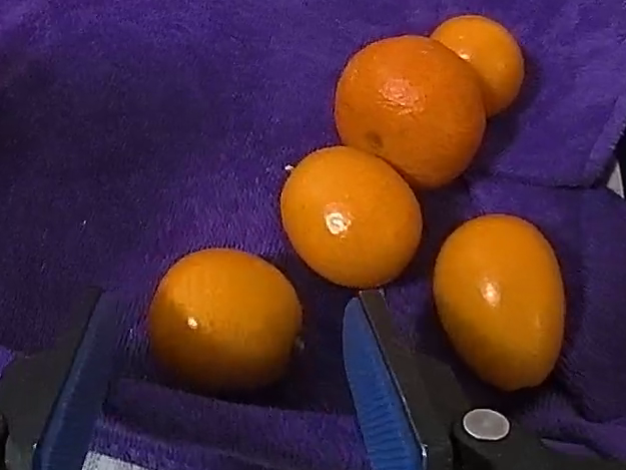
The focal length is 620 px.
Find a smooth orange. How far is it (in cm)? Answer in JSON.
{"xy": [408, 102], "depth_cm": 14.6}
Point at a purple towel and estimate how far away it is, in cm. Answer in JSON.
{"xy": [168, 16], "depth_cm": 22.0}
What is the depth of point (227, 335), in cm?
12.6
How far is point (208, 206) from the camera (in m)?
0.172
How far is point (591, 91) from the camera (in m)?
0.156
